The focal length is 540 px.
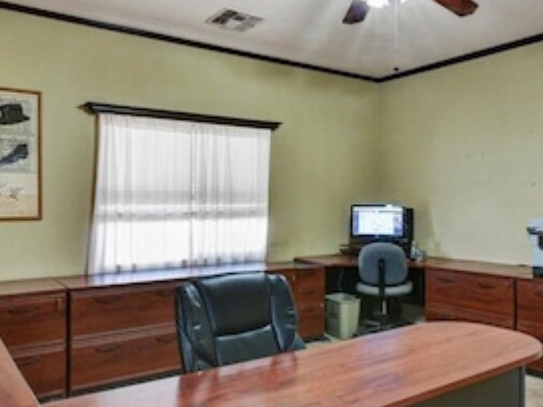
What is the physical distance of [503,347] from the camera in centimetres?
209

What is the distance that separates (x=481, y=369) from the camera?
1835 mm

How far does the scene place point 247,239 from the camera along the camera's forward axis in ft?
16.9

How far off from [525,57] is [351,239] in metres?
2.41

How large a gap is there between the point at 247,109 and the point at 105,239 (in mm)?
1779

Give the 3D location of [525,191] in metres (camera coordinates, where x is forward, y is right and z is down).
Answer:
(4.58, 2.27, -0.10)

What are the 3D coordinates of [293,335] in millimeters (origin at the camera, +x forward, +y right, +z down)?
(2413, 113, 595)

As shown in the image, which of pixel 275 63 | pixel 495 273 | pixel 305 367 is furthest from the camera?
pixel 275 63

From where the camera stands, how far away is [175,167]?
4.79 metres

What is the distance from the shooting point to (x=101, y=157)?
14.6 ft

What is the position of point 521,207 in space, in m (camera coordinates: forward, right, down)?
(4.61, 2.25, 0.04)

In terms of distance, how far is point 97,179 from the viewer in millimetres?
4429

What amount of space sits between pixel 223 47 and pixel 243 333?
3.35m

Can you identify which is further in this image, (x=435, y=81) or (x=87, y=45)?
(x=435, y=81)

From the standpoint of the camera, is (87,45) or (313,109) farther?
(313,109)

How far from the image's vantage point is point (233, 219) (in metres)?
5.08

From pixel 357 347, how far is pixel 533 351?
0.71 meters

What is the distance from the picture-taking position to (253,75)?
5285mm

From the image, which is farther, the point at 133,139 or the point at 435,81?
the point at 435,81

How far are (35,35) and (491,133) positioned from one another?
3872 millimetres

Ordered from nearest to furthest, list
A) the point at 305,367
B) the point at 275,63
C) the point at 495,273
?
the point at 305,367, the point at 495,273, the point at 275,63

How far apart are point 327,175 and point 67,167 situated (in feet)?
8.38

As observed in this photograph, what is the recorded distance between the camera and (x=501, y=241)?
4791 millimetres
